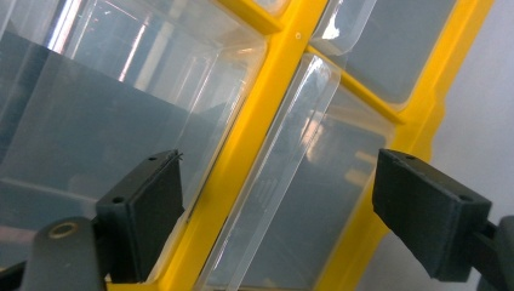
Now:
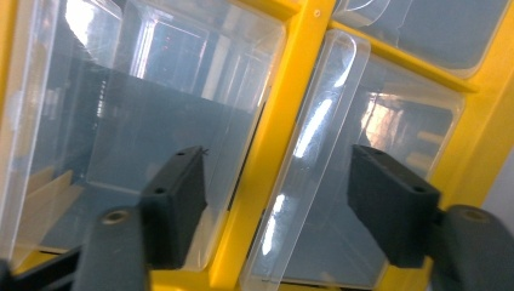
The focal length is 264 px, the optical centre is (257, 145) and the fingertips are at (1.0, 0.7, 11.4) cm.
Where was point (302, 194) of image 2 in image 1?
[268, 204]
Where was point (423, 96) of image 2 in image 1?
[362, 121]
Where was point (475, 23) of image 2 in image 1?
[407, 68]
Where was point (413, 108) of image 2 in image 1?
[353, 131]
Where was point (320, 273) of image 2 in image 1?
[263, 279]
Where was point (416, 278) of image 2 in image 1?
[350, 279]
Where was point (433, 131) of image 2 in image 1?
[369, 153]
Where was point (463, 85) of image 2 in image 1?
[396, 117]
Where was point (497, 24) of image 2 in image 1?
[421, 72]
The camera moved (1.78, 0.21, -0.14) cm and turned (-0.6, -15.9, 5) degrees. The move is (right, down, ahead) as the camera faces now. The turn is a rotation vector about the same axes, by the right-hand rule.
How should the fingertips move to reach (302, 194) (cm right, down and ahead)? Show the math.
Match in image 1: (268, 204)
Lens distortion: small
Corrected for the turn = (268, 204) rotated by (0.6, 15.9, -5) degrees = (349, 200)
Parallax in x = 349 - 302 = 47 px
Pixels from centre = 349 - 257 = 92 px
Depth = (focal length × move right - pixels from centre × move ahead) / parallax = (264 × 1.78 - 92 × (-0.14)) / 47 = (469.92 - (-12.88)) / 47 = 482.8 / 47 = 10.3 cm
Right of the camera = (x - centre x) × depth / focal length = (302 - 257) × 10.3 / 264 = 1.8 cm
Down from the camera = (y - centre y) × depth / focal length = (194 - 145) × 10.3 / 264 = 1.9 cm
Offset = (right, down, depth) - fingertips = (1.8, 1.9, 10.3) - (1.0, 0.7, 11.4) = (0.8, 1.2, -1.1) cm
Is that point where the fingertips would close? yes
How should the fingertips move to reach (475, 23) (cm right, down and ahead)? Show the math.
Match in image 1: (407, 68)
Lens distortion: small
Corrected for the turn = (407, 68) rotated by (0.6, 15.9, -5) degrees = (516, 27)
Parallax in x = 516 - 475 = 41 px
Pixels from centre = 516 - 257 = 259 px
Depth = (focal length × move right - pixels from centre × move ahead) / parallax = (264 × 1.78 - 259 × (-0.14)) / 41 = (469.92 - (-36.26)) / 41 = 506.18 / 41 = 12.3 cm
Right of the camera ≈ 10.3 cm
Down from the camera ≈ -5.8 cm
Offset = (right, down, depth) - fingertips = (10.3, -5.8, 12.3) - (1.0, 0.7, 11.4) = (9.3, -6.5, 0.9) cm
Is that point where the fingertips would close? no
